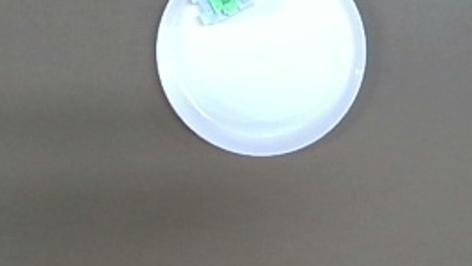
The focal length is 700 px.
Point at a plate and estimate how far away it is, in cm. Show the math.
Position in the image: (262, 81)
Opposite edges: (157, 51), (365, 51)
Size in the image = 365 - 157 = 208 px
Real size ≈ 18.4 cm
Depth = focal length · real size / size in the image = 700 · 18.4 / 208 = 61.9 cm
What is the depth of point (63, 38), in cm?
62.6
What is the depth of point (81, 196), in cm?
64.1
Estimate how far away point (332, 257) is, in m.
0.65
